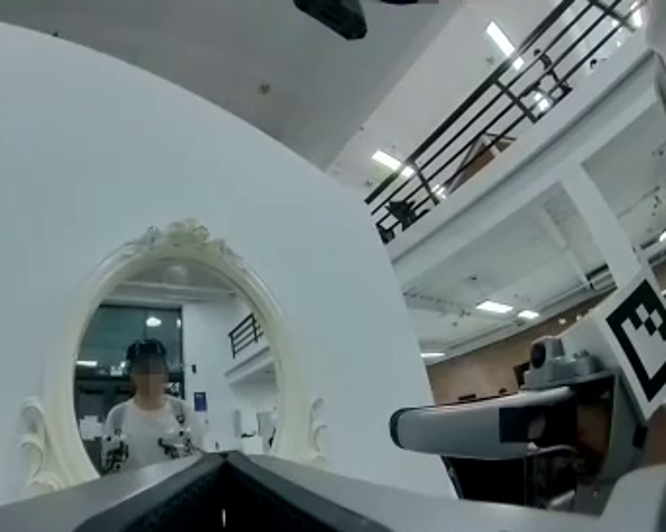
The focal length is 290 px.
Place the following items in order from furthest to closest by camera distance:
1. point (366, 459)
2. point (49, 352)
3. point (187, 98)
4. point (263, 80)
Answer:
point (263, 80) > point (187, 98) > point (366, 459) > point (49, 352)

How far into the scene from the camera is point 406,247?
352.4 cm

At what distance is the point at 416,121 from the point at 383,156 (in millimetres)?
772

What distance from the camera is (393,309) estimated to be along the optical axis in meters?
1.17

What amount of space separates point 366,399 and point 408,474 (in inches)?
11.18

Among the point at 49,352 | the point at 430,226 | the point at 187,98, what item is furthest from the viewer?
the point at 430,226

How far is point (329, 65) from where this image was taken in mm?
3979

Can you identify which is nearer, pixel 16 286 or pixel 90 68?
pixel 16 286

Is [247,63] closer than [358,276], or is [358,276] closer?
[358,276]

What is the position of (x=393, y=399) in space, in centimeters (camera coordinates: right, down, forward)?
(20.7, 40.6, 90.7)

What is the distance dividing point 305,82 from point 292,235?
13.371ft

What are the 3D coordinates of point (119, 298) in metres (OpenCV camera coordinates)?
(-0.440, 0.059, 0.498)

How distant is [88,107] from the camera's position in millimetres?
701

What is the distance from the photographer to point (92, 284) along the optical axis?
44.1 cm

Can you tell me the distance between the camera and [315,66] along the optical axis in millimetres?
3966

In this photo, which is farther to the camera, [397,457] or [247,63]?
[247,63]

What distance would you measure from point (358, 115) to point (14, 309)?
502.4cm

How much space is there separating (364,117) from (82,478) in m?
5.19

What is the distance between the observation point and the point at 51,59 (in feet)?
2.35

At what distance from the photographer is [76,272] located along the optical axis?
0.45 meters

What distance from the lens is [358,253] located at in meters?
1.21

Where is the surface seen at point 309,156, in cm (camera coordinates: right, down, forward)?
(-32.9, -189.4, 508.9)

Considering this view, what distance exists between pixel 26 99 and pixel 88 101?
0.22 m
